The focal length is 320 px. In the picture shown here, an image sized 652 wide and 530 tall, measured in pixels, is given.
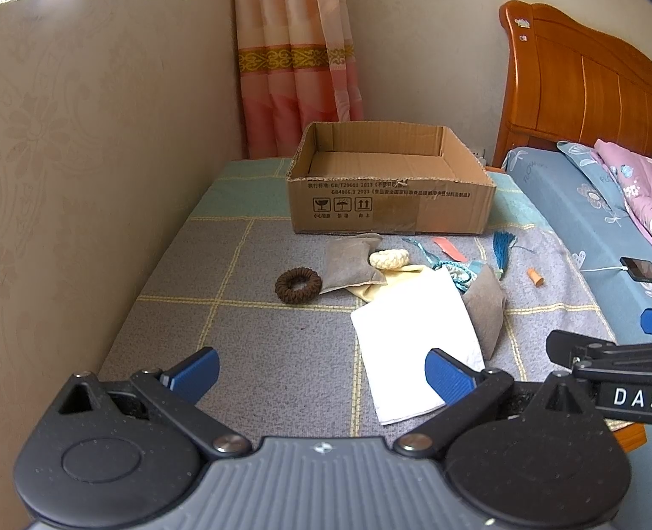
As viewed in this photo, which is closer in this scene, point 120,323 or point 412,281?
point 412,281

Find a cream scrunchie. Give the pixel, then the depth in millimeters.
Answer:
(389, 259), 301 millimeters

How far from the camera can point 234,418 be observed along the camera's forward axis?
0.725 ft

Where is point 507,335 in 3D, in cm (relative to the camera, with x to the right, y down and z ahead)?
(18.0, 6.8, 26.9)

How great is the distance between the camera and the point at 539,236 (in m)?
0.373

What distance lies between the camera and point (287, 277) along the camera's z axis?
1.060 feet

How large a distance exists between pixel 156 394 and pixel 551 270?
0.421 meters

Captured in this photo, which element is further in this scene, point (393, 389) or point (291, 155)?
point (291, 155)

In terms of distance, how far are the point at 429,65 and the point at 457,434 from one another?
1.289 meters

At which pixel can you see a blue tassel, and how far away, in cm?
[503,251], 35.0 cm

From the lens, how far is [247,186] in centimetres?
50.4

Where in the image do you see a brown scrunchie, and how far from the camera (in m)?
(298,285), 0.329 m

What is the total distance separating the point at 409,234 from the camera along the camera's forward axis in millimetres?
389

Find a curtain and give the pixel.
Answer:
(297,71)

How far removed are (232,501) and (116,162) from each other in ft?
1.232

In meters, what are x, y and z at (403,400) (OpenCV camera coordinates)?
(0.061, 0.104, 0.222)

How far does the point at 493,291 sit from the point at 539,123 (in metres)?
1.090

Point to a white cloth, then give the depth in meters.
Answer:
[415,338], 0.244 meters

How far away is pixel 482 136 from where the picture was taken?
1.164 m

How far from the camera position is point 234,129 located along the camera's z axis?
71.9 cm

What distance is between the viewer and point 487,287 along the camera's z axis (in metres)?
0.262
